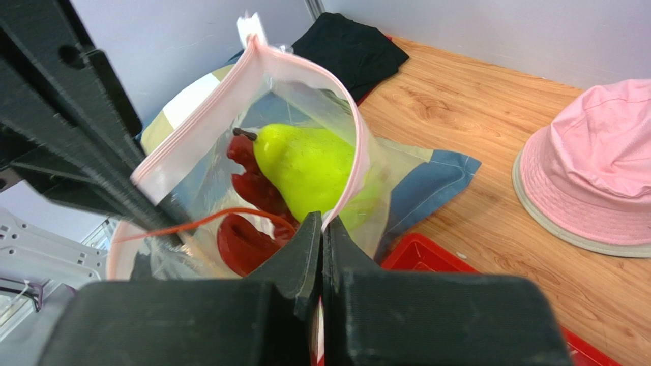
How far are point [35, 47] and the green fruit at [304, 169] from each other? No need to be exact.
12 centimetres
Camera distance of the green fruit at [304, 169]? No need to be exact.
18 centimetres
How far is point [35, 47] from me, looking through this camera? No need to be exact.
12 centimetres
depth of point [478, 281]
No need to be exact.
3 centimetres
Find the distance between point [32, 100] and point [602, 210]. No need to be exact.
55 centimetres
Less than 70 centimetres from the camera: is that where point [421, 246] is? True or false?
true
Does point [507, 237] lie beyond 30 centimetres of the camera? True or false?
true
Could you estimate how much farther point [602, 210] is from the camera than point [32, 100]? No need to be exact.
30 centimetres
